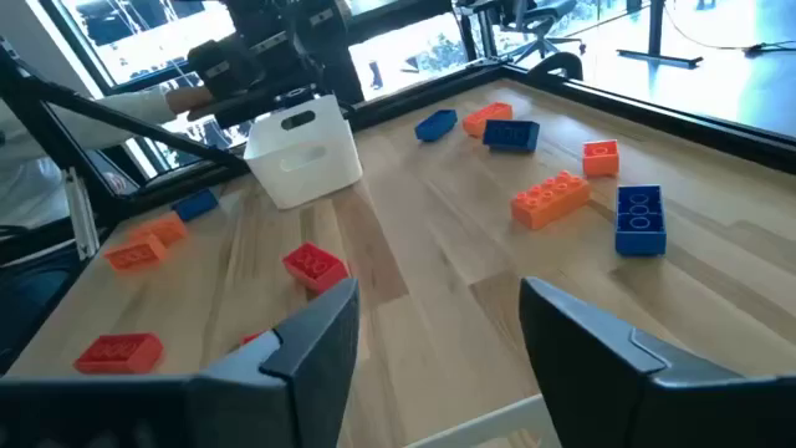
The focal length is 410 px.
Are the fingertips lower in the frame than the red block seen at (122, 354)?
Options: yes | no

no

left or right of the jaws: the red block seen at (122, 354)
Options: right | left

left

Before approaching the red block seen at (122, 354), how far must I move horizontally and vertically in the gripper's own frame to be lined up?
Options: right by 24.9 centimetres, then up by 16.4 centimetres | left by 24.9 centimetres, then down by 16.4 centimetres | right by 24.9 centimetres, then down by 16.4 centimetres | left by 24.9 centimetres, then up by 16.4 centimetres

left by 24.9 centimetres, then down by 16.4 centimetres

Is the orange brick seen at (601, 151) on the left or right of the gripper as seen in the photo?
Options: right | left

right

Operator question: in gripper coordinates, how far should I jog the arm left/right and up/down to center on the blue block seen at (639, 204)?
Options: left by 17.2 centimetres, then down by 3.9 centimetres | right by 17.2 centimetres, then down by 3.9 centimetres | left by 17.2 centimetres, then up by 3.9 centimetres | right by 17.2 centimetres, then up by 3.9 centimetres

right by 17.2 centimetres, then down by 3.9 centimetres

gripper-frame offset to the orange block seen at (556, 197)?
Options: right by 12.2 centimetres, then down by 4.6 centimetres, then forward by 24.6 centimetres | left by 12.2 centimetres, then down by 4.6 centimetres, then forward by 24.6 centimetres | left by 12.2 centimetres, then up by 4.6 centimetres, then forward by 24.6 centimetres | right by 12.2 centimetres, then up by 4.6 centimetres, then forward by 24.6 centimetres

right by 12.2 centimetres, then down by 4.6 centimetres, then forward by 24.6 centimetres

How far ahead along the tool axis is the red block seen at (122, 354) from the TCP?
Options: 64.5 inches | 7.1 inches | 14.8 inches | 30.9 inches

7.1 inches

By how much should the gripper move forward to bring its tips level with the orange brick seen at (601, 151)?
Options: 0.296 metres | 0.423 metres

0.296 metres

